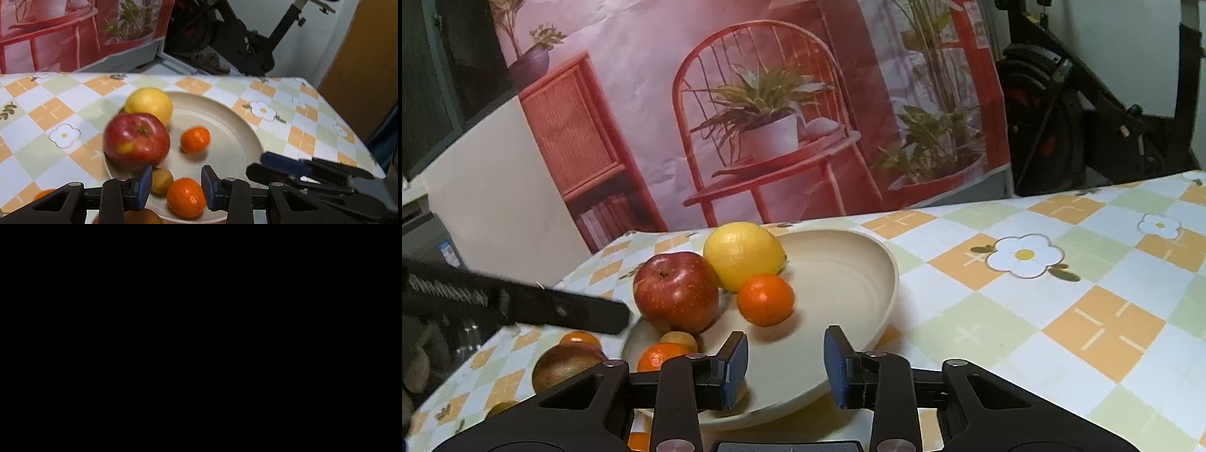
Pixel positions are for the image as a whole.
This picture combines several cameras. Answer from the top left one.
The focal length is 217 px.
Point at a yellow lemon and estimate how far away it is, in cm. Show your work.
Position in the image: (150, 105)
Edge pixels: (128, 96), (172, 111)
Apparent span = sqrt((172 - 128)**2 + (111 - 96)**2) = 46 px
True span ~ 5.6 cm
Distance from the camera = focal length * true span / apparent span = 217 * 5.6 / 46 = 26.4 cm
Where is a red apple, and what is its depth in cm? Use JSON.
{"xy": [136, 141], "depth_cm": 19.6}
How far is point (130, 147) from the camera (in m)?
0.19
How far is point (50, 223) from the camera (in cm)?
6.0
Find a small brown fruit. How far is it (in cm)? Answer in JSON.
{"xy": [162, 180], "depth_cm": 20.7}
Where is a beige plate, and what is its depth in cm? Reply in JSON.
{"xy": [235, 125], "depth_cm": 30.0}
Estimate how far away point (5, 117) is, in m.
0.25
